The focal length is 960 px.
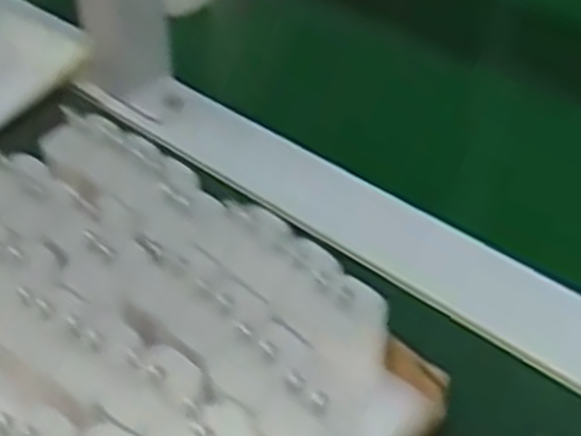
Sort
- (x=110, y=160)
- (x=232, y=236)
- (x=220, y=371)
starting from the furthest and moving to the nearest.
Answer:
(x=110, y=160), (x=232, y=236), (x=220, y=371)

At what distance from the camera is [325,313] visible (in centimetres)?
40.7

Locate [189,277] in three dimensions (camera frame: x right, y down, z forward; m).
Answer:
(-0.045, 0.026, 0.422)

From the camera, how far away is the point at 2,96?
0.709 m

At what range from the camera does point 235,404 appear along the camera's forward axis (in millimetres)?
388

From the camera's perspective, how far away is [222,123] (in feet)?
2.076

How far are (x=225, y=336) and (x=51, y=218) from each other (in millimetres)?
120

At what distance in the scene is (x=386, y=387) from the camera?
1.417 ft

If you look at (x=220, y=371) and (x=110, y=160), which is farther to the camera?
(x=110, y=160)

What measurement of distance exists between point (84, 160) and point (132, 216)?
5.7 cm

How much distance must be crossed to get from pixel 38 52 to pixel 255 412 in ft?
1.369

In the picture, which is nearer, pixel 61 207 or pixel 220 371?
pixel 220 371

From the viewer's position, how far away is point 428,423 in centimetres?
42.5

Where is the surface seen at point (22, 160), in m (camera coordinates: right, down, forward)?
(-0.142, -0.030, 0.496)

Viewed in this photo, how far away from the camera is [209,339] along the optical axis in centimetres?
40.5

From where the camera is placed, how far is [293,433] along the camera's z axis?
39.4 centimetres

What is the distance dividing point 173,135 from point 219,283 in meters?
0.231

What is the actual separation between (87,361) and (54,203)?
0.103 meters

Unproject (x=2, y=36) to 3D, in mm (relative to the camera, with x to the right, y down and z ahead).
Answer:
(-209, -132, 675)

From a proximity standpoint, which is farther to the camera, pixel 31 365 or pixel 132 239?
pixel 132 239

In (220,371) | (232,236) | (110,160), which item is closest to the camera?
(220,371)

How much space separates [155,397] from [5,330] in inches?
3.31

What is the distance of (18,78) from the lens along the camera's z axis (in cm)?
70.9
